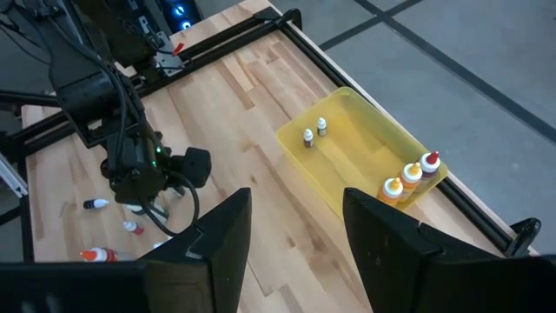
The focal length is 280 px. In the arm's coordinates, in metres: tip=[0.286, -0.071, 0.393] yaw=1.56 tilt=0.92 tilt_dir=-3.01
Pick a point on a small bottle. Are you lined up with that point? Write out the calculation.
Small bottle: pixel (412, 173)
Going straight down, the gripper lands at: (329, 295)
Gap right in the image: about 0.139 m
Gap up in the image: about 0.156 m
Image right, in the arm's axes = (cos(yaw), sin(yaw)) = (cos(1.56), sin(1.56)) = (0.011, 1.000)
Image up, in the arm's axes = (-sin(yaw), cos(yaw)) = (-1.000, 0.011)
Move = gap right * image right + gap up * image up = 0.139 * (0.011, 1.000) + 0.156 * (-1.000, 0.011) = (-0.154, 0.141) m
Target = tip + move = (0.286, -0.071) + (-0.154, 0.141) = (0.132, 0.070) m
Distance to move = sqrt((-0.154)^2 + 0.141^2) = 0.209 m
Lined up (within 0.02 m)? 0.209 >= 0.02, so no
